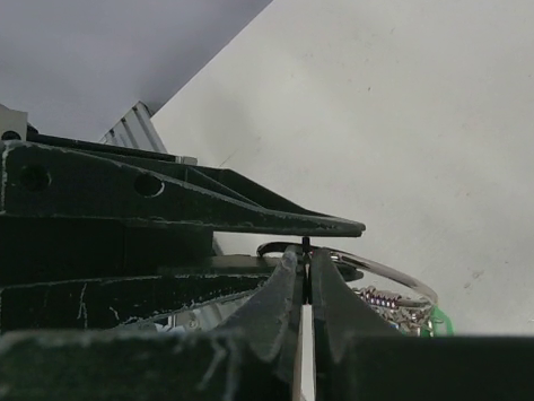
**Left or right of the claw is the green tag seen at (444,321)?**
right

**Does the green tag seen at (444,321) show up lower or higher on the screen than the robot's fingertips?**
lower

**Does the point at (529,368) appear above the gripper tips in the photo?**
no

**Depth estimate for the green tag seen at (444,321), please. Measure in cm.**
38.8 cm

